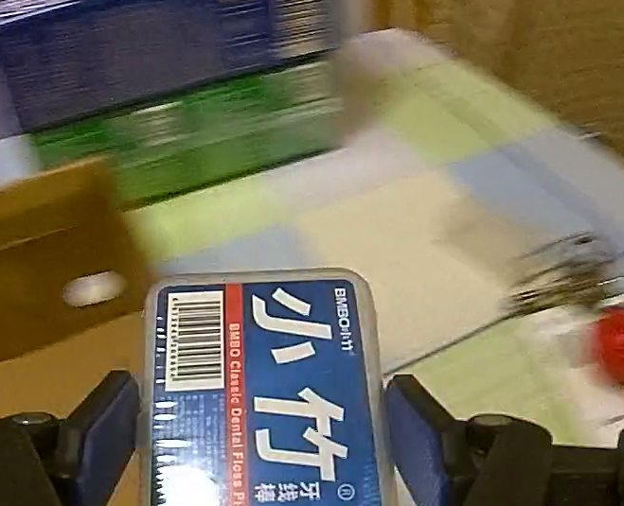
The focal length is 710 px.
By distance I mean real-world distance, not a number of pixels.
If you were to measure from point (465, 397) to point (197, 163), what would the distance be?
11.87 inches

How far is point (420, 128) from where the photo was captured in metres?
0.669

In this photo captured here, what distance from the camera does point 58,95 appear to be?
1.630 feet

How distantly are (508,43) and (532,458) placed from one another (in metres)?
0.848

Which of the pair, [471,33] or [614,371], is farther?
[471,33]

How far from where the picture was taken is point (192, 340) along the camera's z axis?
0.510ft

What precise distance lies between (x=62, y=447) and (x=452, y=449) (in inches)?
2.39

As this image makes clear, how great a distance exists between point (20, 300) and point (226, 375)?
33.0 cm

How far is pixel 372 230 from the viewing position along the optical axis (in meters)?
0.552

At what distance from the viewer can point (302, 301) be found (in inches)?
6.48

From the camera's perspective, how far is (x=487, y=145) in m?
0.637

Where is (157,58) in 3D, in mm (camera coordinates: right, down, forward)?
(-117, -149, 517)

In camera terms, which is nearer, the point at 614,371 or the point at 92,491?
the point at 92,491

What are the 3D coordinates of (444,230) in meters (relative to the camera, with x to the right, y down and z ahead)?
(0.104, -0.017, 0.547)

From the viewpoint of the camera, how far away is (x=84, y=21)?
473 millimetres

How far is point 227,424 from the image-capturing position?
0.467ft

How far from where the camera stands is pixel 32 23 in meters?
0.457

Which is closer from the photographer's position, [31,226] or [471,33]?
[31,226]

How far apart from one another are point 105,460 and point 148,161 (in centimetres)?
47.4

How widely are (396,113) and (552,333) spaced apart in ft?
1.057

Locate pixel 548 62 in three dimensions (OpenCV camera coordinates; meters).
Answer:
(0.328, -0.257, 0.911)

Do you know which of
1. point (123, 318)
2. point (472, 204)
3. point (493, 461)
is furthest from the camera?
point (472, 204)

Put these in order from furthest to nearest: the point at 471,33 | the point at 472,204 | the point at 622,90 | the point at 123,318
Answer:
1. the point at 622,90
2. the point at 471,33
3. the point at 472,204
4. the point at 123,318
